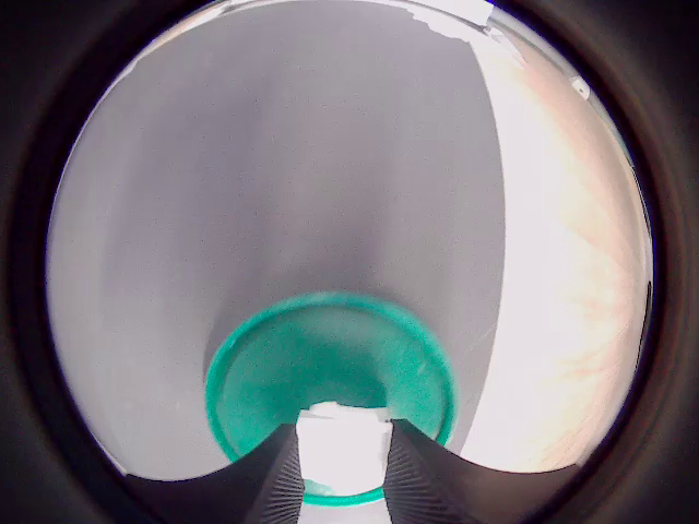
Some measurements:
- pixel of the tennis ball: not in view
- front-most of the spot at pixel x=308, y=409, the spot at pixel x=573, y=296: the spot at pixel x=308, y=409
- depth of the spot at pixel x=536, y=307: 4.2 inches
- green lid position in the image: x=329, y=361
